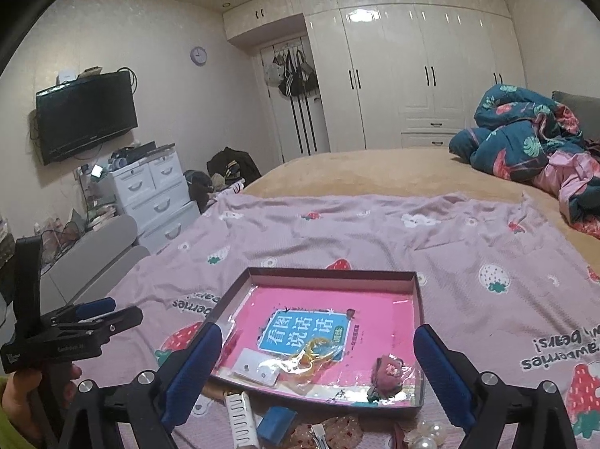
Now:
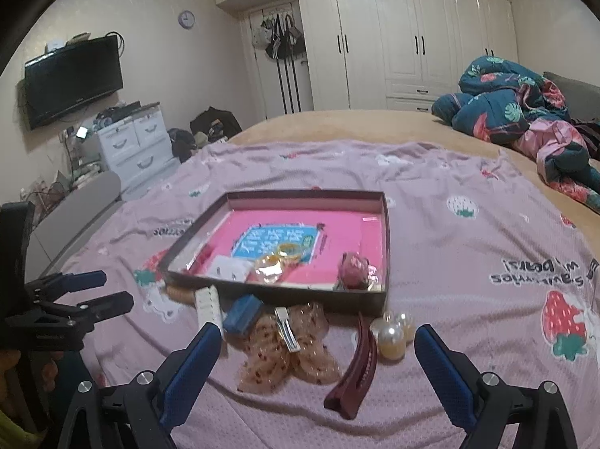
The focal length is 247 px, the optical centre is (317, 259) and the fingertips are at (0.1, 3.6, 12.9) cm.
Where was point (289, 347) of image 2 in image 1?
out of view
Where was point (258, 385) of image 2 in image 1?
out of view
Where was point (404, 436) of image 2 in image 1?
out of view
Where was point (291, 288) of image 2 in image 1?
[327, 401]
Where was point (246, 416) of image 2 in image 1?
out of view
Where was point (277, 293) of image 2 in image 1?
[312, 405]
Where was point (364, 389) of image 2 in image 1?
out of view
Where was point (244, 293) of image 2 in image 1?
[277, 403]
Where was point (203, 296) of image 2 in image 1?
[235, 404]
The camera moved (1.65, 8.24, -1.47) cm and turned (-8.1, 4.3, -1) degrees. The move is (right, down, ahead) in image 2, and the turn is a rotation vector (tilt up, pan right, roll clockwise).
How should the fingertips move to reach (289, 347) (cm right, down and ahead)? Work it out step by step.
In image 1: out of view, so can't triangulate
Estimated depth: about 20.4 cm
Right of the camera: about -2.5 cm
Down from the camera: about 7.7 cm
From the fingertips = (right, down, depth) - fingertips = (-2.5, 7.7, 20.4) - (0.1, 3.6, 12.9) = (-2.6, 4.1, 7.5) cm
If I closed now, would that point be between the fingertips? no
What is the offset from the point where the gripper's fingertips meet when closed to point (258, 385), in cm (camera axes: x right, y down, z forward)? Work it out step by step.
In image 1: out of view, so can't triangulate
Estimated depth: about 19.6 cm
Right of the camera: about -5.3 cm
Down from the camera: about 11.3 cm
From the fingertips = (right, down, depth) - fingertips = (-5.3, 11.3, 19.6) - (0.1, 3.6, 12.9) = (-5.4, 7.7, 6.7) cm
If I closed now, would that point be between the fingertips? no
